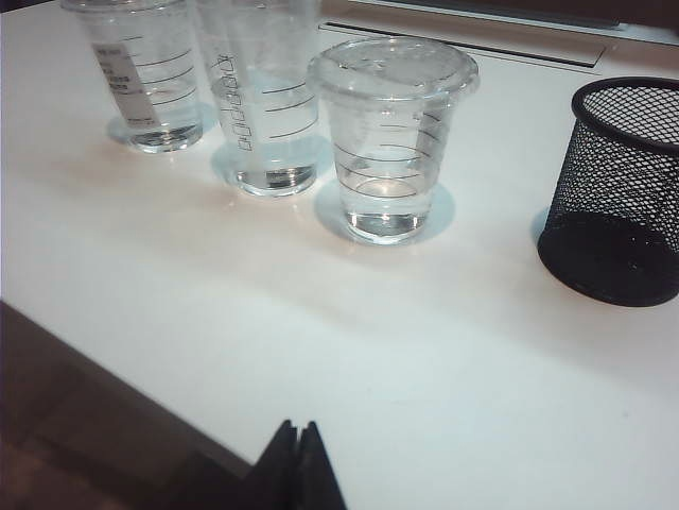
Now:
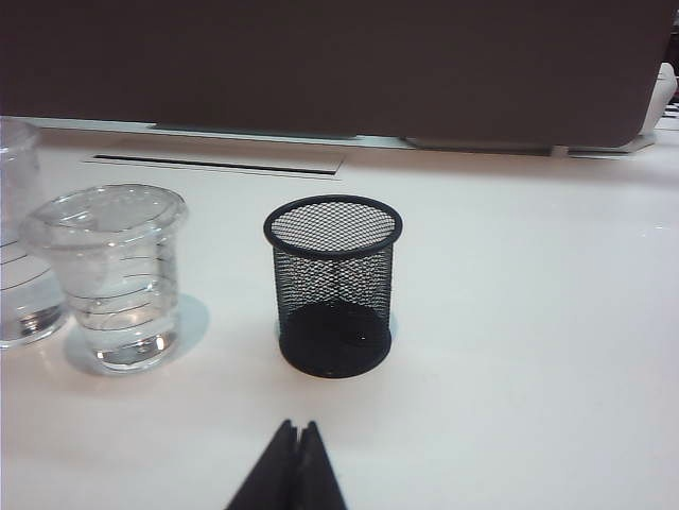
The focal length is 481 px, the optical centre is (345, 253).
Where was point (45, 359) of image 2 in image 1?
[297, 214]
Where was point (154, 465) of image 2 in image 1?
[406, 342]
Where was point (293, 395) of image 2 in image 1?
[558, 310]
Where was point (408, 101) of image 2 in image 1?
out of view
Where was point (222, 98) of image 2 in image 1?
out of view
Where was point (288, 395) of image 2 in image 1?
[552, 309]
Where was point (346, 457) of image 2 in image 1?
[631, 397]
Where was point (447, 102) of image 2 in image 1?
out of view
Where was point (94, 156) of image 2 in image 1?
[326, 23]
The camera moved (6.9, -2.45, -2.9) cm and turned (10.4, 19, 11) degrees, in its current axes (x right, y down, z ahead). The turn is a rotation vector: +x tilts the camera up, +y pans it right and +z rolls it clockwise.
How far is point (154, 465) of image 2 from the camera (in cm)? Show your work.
In image 1: (406, 342)
Lens distortion: small
Corrected for the turn = (406, 342) rotated by (-10.4, -19, -11) degrees = (270, 439)
Disparity in x = 270 − 154 = 116 px
Pixels from centre = 270 − 345 = -75 px
Depth = (focal length × move right − pixels from centre × move ahead) / disparity = (481 × 6.9 − (-75) × (-2.9)) / 116 = (3318.9 − 217.5) / 116 = 3101.4 / 116 = 26.7 cm
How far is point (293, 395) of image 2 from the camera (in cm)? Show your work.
In image 1: (558, 310)
Lens distortion: small
Corrected for the turn = (558, 310) rotated by (-10.4, -19, -11) degrees = (405, 367)
Disparity in x = 405 − 293 = 112 px
Pixels from centre = 405 − 345 = 60 px
Depth = (focal length × move right − pixels from centre × move ahead) / disparity = (481 × 6.9 − 60 × (-2.9)) / 112 = (3318.9 − (-174)) / 112 = 3492.9 / 112 = 31.2 cm
